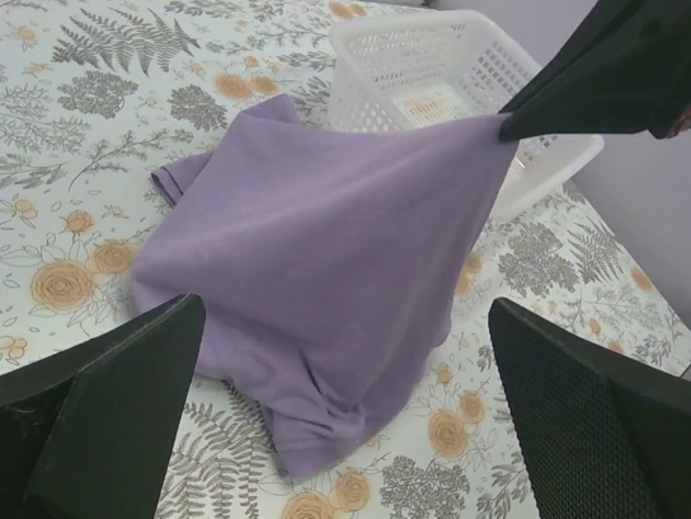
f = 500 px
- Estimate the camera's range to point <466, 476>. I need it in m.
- 0.418 metres
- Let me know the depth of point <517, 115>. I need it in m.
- 0.255 metres
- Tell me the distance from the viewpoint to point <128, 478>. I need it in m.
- 0.103 metres
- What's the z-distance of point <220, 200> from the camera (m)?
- 0.386 metres
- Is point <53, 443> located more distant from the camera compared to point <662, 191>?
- no
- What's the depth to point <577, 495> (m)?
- 0.093 metres
